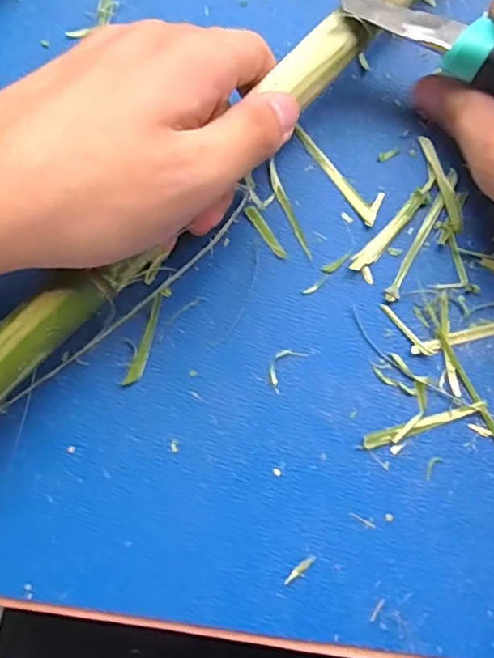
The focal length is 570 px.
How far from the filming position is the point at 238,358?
24.2cm

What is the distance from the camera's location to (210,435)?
238mm

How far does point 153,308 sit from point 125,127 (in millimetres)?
85

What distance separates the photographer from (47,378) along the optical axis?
0.243 metres

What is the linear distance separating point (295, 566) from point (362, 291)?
4.47 inches

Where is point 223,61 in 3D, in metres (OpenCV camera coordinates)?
(-0.008, -0.094, 0.191)

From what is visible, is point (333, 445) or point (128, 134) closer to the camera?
point (128, 134)

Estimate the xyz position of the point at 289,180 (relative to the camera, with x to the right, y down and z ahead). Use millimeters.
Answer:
(19, -67, 250)

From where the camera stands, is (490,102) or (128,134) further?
(490,102)

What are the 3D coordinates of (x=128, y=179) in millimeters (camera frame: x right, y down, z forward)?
(-37, -48, 177)

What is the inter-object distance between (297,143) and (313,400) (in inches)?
4.47

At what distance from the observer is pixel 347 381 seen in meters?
0.239

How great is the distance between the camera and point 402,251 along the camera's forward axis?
245 millimetres

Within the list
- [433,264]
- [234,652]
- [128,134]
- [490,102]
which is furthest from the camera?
[234,652]

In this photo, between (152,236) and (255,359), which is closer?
(152,236)

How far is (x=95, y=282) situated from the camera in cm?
20.8

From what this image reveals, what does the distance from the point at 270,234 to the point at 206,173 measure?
0.224ft

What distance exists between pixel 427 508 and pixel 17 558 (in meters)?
0.163

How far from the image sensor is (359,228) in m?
0.247

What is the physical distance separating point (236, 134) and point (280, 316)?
0.270ft

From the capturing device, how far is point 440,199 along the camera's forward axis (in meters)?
0.245

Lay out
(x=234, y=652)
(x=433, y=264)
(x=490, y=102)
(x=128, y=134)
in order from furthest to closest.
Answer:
(x=234, y=652), (x=433, y=264), (x=490, y=102), (x=128, y=134)

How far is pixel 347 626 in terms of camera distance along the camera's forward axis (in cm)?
22.8
